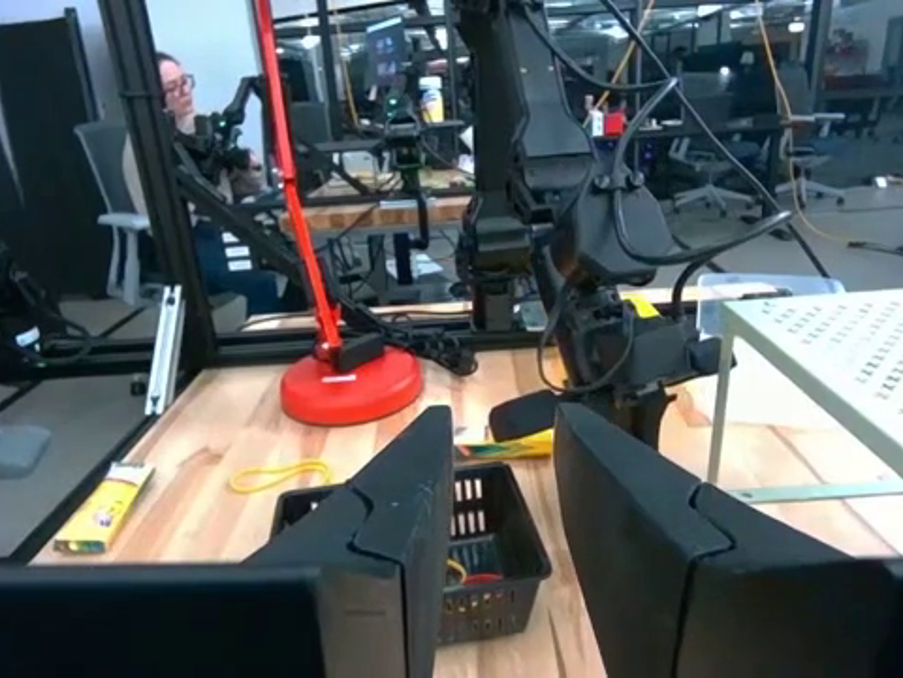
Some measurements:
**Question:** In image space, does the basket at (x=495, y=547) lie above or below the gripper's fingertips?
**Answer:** below

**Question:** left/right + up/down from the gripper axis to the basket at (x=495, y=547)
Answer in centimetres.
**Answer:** 1.4 cm right, 22.6 cm down

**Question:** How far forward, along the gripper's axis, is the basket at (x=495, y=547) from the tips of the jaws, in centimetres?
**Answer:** 24.5 cm

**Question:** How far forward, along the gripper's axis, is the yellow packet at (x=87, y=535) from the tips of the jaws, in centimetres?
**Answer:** 26.3 cm

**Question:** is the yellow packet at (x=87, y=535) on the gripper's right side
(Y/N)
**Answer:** N

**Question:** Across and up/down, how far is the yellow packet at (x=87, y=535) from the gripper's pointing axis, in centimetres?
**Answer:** 27.8 cm left, 23.4 cm down

